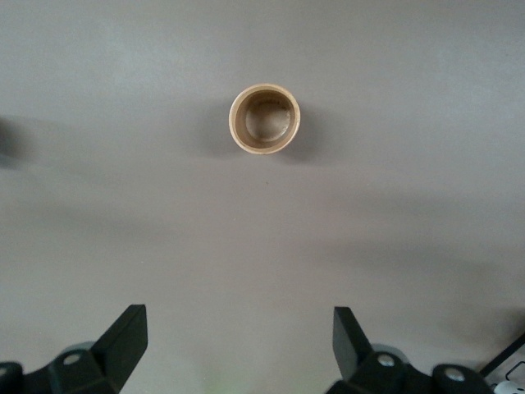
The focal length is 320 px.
Could you work out how far sideways the hand has to go to line up with the orange-tan cup at (x=265, y=120)? Reply in plain English.
1.5 cm to the right, roughly.
How much does the wrist need to advance for the fingertips to be even with the orange-tan cup at (x=265, y=120)? Reply in plain English.
The orange-tan cup at (x=265, y=120) is 33.4 cm ahead.
In the wrist-mounted camera's frame, is an up or a down shift needed to point at the orange-tan cup at (x=265, y=120)? Reply in plain English.
The gripper should go up.
